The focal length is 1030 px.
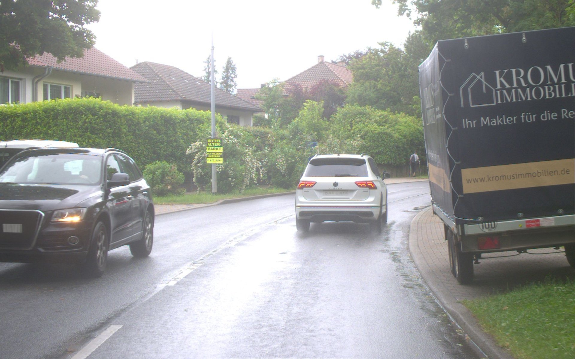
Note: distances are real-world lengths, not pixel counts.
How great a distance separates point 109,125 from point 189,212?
30.1ft

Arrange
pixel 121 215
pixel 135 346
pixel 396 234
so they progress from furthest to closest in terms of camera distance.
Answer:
1. pixel 396 234
2. pixel 121 215
3. pixel 135 346

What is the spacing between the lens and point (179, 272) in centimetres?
1361

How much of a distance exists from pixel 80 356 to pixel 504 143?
204 inches

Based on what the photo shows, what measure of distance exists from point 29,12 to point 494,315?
14.7m

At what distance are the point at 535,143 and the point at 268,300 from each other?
3326 mm

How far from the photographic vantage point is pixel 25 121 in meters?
37.0

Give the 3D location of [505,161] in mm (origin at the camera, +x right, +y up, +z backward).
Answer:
(2319, 146, -10849)

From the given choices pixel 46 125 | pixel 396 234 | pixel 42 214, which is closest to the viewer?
pixel 42 214

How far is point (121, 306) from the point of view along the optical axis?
1052 cm

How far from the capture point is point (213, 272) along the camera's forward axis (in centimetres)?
1407

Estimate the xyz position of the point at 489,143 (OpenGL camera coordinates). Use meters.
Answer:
(2.16, 0.34, -10.88)

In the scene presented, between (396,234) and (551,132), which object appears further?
(396,234)

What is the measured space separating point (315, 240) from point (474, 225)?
29.6 ft

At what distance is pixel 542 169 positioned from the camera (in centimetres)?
1084

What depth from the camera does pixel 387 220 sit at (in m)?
23.8

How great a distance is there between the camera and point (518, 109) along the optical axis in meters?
10.8

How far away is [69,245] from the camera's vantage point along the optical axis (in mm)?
12796

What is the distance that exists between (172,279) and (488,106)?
4.63 meters

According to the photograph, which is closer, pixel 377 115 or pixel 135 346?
pixel 135 346

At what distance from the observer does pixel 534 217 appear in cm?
1088

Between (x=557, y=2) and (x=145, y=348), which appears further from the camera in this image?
(x=557, y=2)

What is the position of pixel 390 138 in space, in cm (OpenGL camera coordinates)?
(647, 228, -6354)
